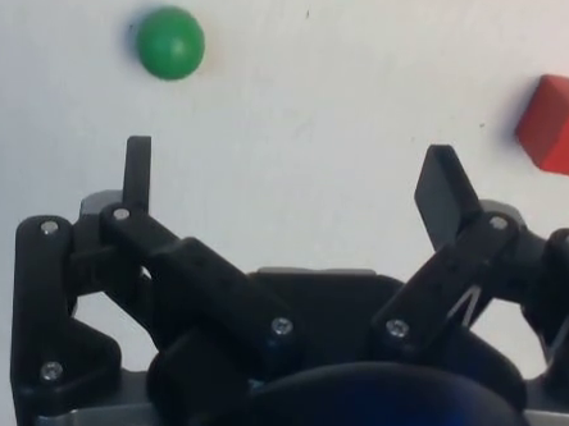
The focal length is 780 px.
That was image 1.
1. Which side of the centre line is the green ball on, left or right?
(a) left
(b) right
(a)
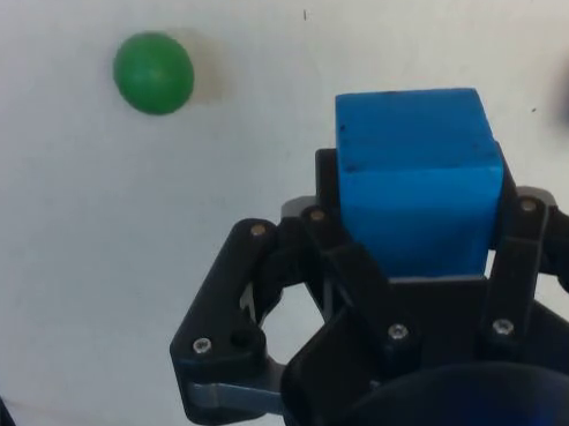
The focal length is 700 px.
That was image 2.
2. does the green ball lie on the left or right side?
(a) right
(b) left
(b)
